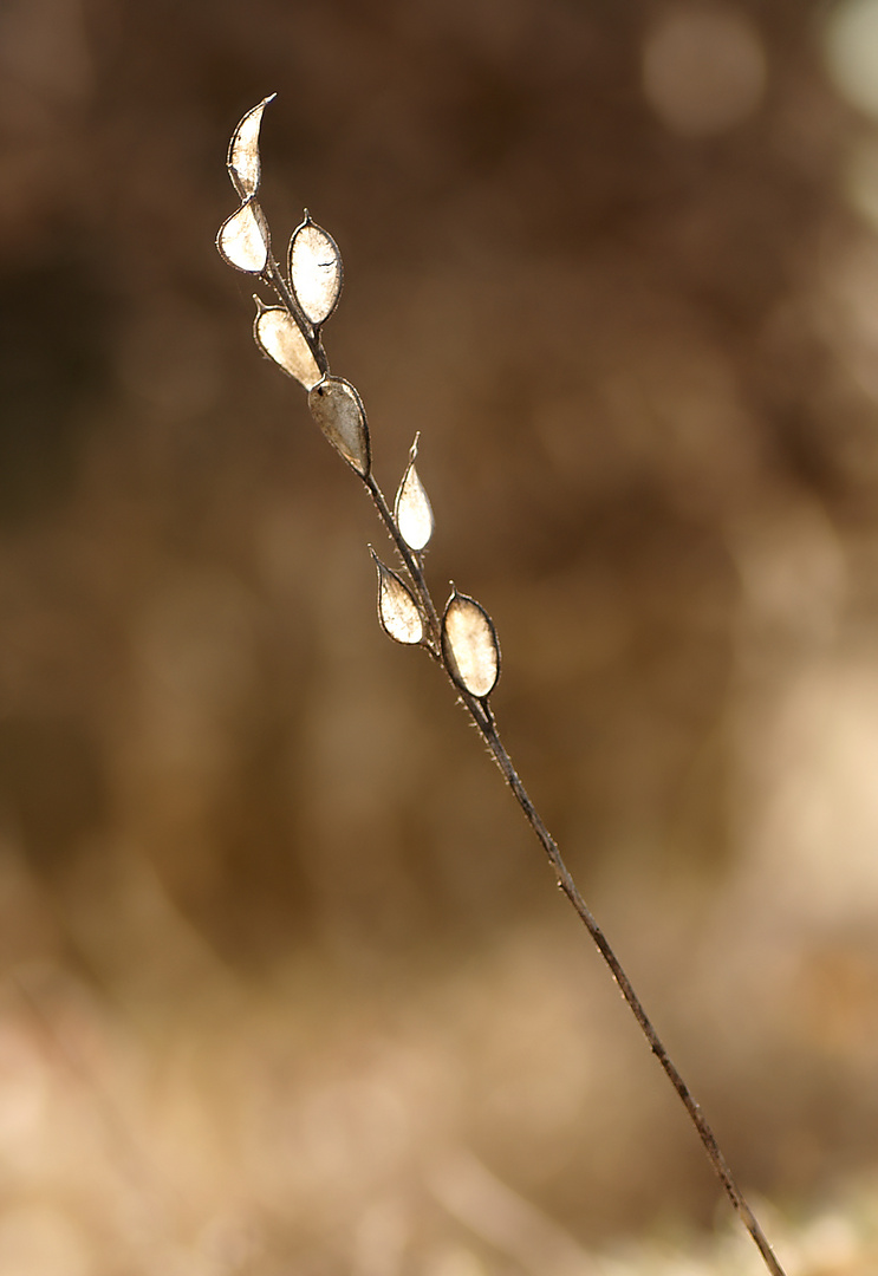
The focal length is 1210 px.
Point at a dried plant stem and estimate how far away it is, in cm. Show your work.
Location: (414, 599)
Endpoints: (235, 134), (771, 1269)
Span in the image = √((771 − 235)² + (1269 − 134)²) = 1255 px
True span ≈ 8.7 cm
Depth = focal length × true span ÷ span in the image = 1210 × 8.7 ÷ 1255 = 8.4 cm
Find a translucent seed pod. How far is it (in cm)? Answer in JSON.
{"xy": [414, 508], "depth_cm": 8.6}
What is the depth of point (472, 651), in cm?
8.4
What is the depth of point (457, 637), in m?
0.08
